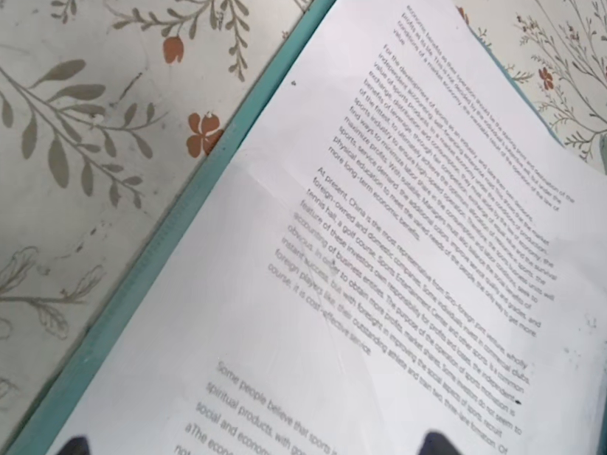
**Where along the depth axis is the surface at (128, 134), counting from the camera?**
15.6 centimeters

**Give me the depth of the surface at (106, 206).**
15.0 centimeters

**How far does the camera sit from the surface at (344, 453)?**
19.0 centimeters

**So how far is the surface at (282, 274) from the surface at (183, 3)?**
10.1 centimeters

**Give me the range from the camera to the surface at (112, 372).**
14.5 centimeters

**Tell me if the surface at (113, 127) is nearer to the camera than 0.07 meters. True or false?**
False

